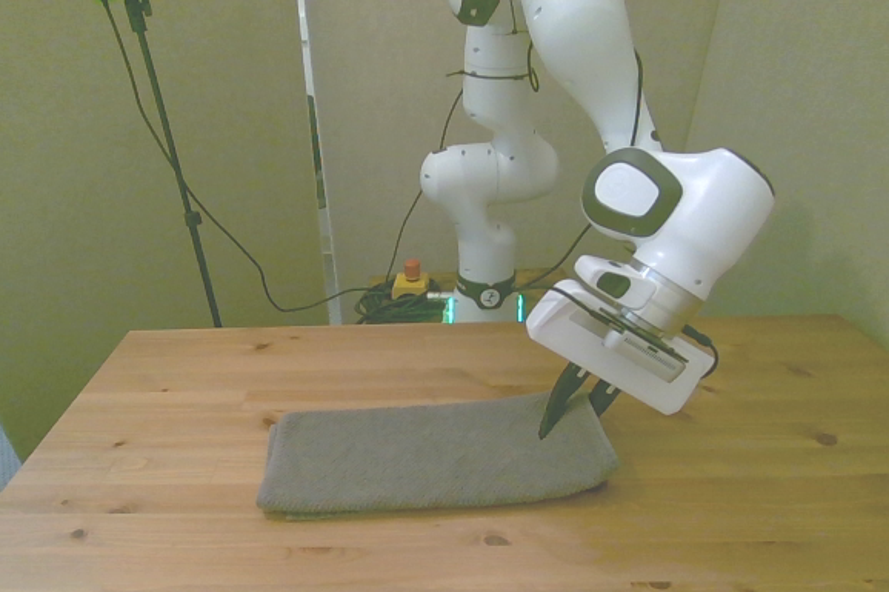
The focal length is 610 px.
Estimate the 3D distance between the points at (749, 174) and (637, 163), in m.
0.101
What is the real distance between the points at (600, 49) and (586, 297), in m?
0.296
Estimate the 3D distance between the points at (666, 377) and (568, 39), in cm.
39.4
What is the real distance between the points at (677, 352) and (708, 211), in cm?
15.0
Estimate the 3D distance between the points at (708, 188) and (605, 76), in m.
0.222
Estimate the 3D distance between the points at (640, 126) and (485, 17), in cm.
26.5
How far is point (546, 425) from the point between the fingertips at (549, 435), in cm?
2.3
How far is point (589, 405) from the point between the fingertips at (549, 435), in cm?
6.1
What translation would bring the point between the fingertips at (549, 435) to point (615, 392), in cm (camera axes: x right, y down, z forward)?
6.5, -5.2, -3.7
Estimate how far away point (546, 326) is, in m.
0.645
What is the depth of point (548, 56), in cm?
70.9
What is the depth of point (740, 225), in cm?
57.2
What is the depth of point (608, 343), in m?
0.649
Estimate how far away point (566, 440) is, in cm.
70.2
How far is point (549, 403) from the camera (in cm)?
69.7
